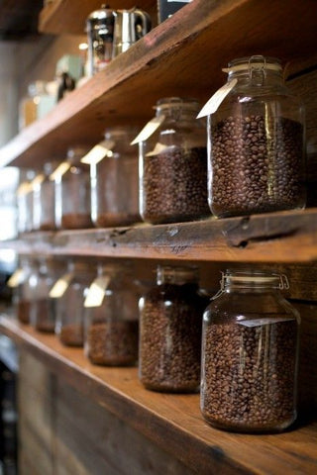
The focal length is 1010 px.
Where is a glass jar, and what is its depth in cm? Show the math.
Pixel: (249, 355)
Edges: (249, 430), (251, 272)
Size in the image = sqrt((251 - 249)^2 + (430 - 272)^2) = 158 px
Actual size: about 25.8 cm
Distance from the camera = focal length * actual size / size in the image = 1010 * 25.8 / 158 = 164.9 cm
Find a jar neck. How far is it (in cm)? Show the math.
Pixel: (253, 281)
Edges: (221, 281), (287, 282)
Size in the image = sqrt((287 - 221)^2 + (282 - 281)^2) = 66 px
Actual size: about 11.2 cm
Distance from the camera = focal length * actual size / size in the image = 1010 * 11.2 / 66 = 171.4 cm
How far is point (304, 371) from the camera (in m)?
1.792
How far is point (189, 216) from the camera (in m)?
1.817
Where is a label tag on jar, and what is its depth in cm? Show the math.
Pixel: (263, 322)
Edges: (239, 324), (293, 319)
Size in the image = sqrt((293 - 239)^2 + (324 - 319)^2) = 54 px
Actual size: about 8.9 cm
Distance from the camera = focal length * actual size / size in the image = 1010 * 8.9 / 54 = 166.5 cm
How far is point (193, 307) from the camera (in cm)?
192.4
